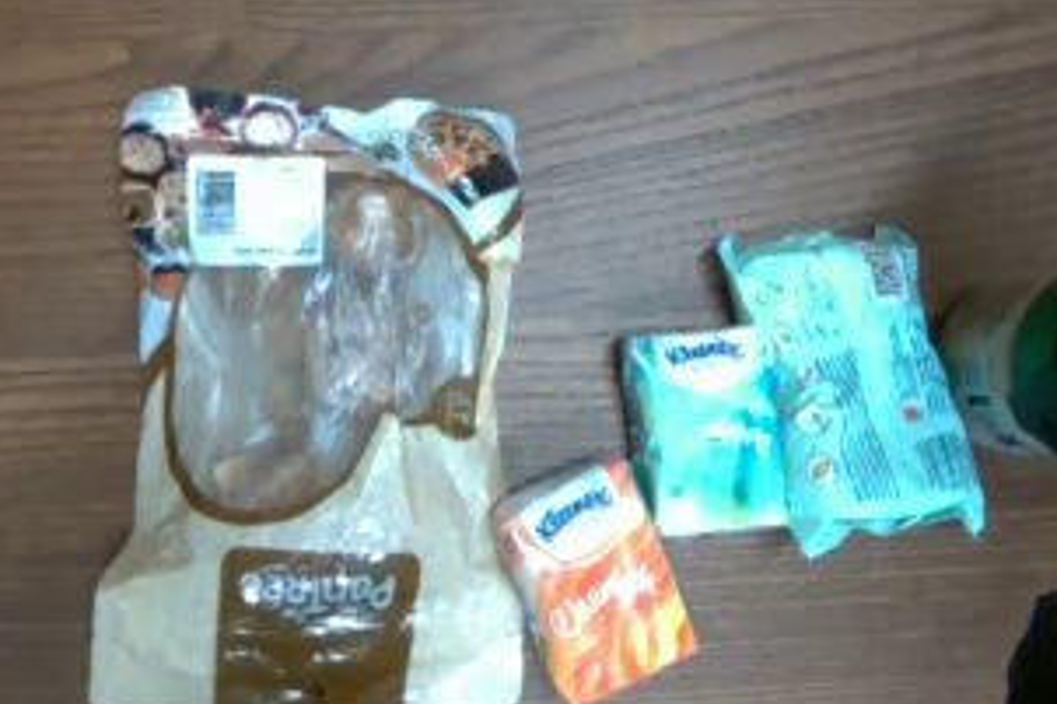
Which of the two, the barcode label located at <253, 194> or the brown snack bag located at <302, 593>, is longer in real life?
the brown snack bag
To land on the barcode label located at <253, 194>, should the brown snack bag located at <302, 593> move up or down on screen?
up
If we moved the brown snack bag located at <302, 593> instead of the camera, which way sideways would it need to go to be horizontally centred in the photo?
right
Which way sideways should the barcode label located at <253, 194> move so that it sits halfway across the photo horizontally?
right
